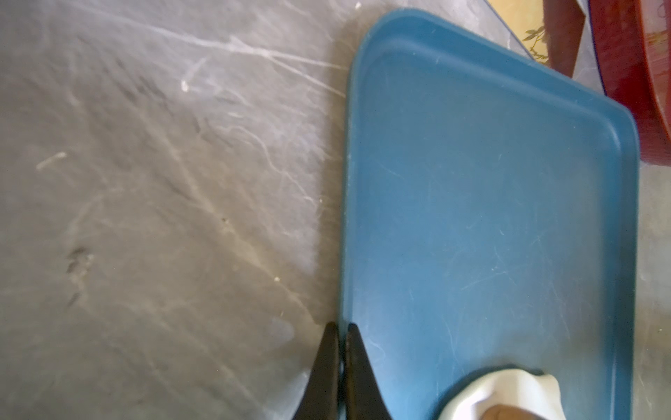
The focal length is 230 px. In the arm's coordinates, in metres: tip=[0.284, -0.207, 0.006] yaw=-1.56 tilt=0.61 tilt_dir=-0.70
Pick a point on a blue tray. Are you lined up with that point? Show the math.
Blue tray: at (492, 163)
Spot straight below the gripper: (335, 332)
Offset right in the image ≈ 0.102 m
Offset up in the image ≈ 0.071 m
Image right, in the arm's axes = (cos(yaw), sin(yaw)) = (cos(-1.56), sin(-1.56)) = (0.011, -1.000)
Image up, in the arm's axes = (-sin(yaw), cos(yaw)) = (1.000, 0.011)
Move = offset right × image right + offset up × image up = 0.102 × (0.011, -1.000) + 0.071 × (1.000, 0.011) = (0.072, -0.101) m
Target = tip + move = (0.284, -0.207) + (0.072, -0.101) = (0.356, -0.308) m
Length of the move = √(0.072² + (-0.101)²) = 0.124 m
Lined up (within 0.02 m)? 0.124 ≥ 0.02, so no
